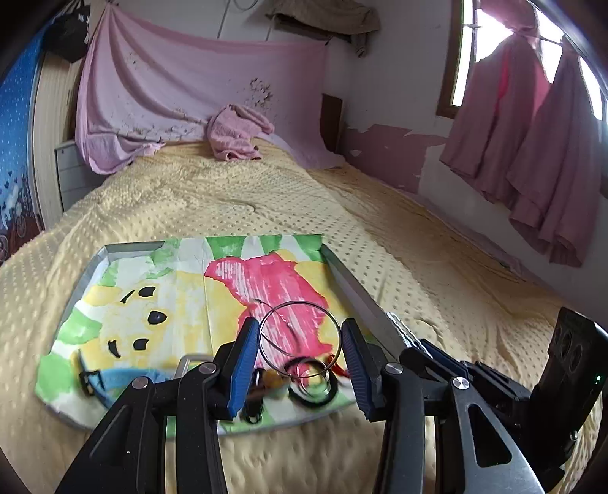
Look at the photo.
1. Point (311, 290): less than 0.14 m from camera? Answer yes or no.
No
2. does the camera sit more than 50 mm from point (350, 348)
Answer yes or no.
Yes
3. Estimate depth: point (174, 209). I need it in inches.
17.0 in
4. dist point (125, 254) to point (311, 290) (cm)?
27.3 cm
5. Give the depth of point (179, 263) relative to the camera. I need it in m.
0.290 m
